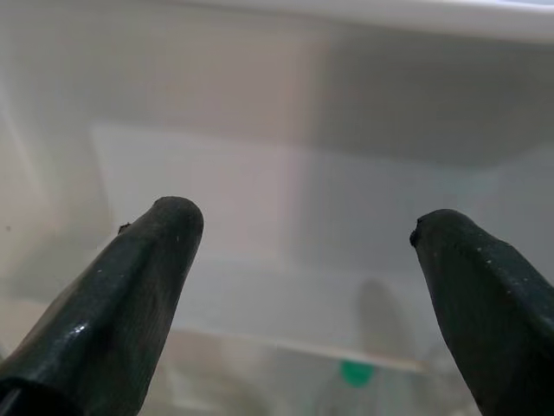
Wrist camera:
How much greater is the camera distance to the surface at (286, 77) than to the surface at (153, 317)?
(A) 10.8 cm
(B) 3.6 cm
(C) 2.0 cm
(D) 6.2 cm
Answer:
A
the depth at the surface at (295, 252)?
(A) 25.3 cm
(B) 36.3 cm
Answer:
A
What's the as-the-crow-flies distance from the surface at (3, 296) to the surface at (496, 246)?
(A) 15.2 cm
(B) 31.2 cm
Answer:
B
